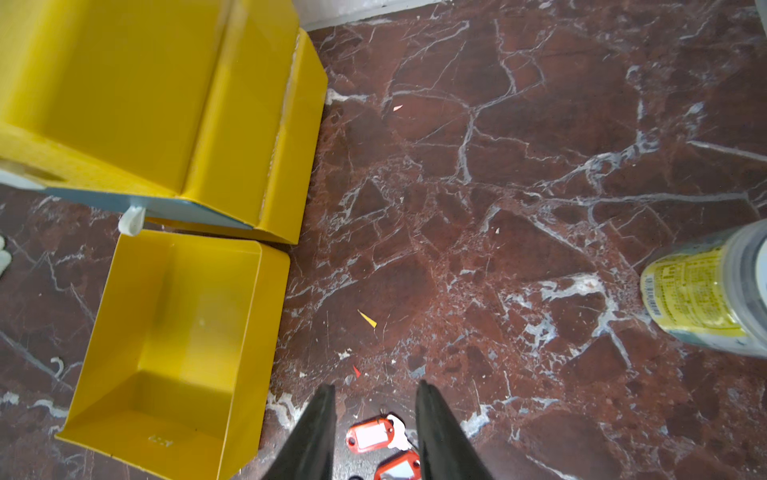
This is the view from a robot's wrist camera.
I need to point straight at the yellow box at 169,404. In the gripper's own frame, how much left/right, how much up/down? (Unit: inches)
9.4 inches left; 8.2 inches down
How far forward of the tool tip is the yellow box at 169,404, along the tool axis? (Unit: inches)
5.4 inches
